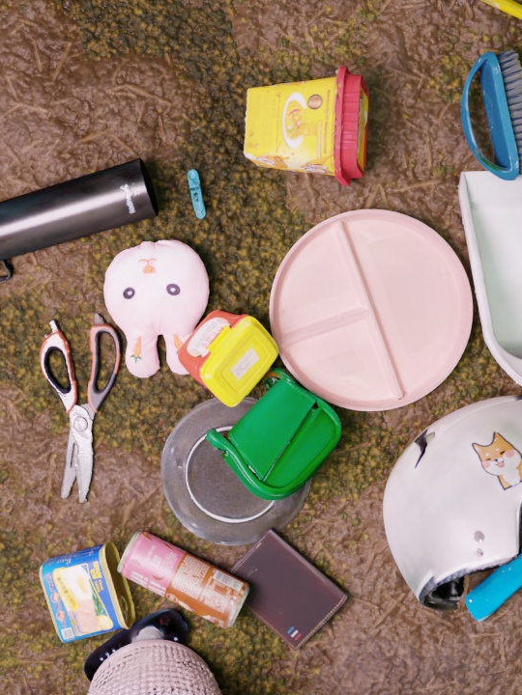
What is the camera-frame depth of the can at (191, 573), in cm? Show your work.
Opposite edges: (125, 549), (241, 608)
Real size across the line of sight: about 15.1 cm
Apparent size = sqrt((241 - 125)^2 + (608 - 549)^2) = 130 px
Focal length: about 890 px
Depth = focal length * real size / apparent size = 890 * 15.1 / 130 = 103.4 cm
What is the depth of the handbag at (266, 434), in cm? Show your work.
Opposite edges: (240, 482), (323, 400)
Real size across the line of sight: about 13.1 cm
Apparent size = sqrt((323 - 240)^2 + (482 - 400)^2) = 117 px
Depth = focal length * real size / apparent size = 890 * 13.1 / 117 = 99.6 cm
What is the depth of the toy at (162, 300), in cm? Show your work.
Opposite edges: (146, 241), (146, 378)
Real size across the line of sight: about 15.7 cm
Apparent size = 378 - 241 = 137 px
Depth = focal length * real size / apparent size = 890 * 15.7 / 137 = 102.0 cm
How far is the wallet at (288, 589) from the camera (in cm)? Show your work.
Opposite edges: (244, 555), (323, 625)
Real size across the line of sight: about 12.4 cm
Apparent size = sqrt((323 - 244)^2 + (625 - 555)^2) = 106 px
Depth = focal length * real size / apparent size = 890 * 12.4 / 106 = 104.1 cm
